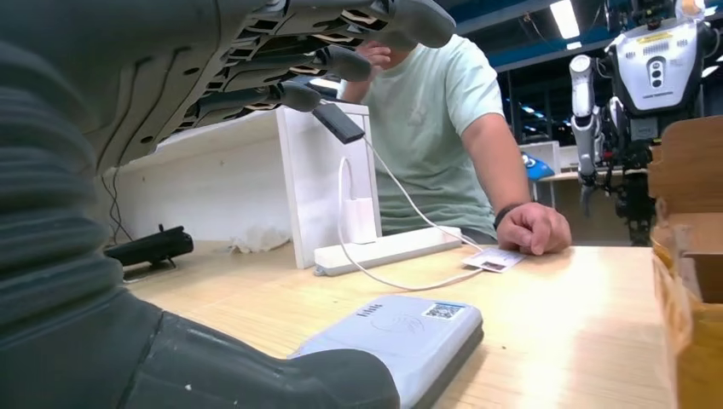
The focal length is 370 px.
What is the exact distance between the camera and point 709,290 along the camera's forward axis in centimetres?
14.9

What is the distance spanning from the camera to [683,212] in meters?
0.24

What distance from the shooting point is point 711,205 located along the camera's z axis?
0.770 feet

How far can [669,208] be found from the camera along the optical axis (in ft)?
0.80

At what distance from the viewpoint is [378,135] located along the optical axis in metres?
0.97

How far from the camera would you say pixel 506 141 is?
2.261 feet

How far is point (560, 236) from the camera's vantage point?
47.0 cm

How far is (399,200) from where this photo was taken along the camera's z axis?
3.078ft
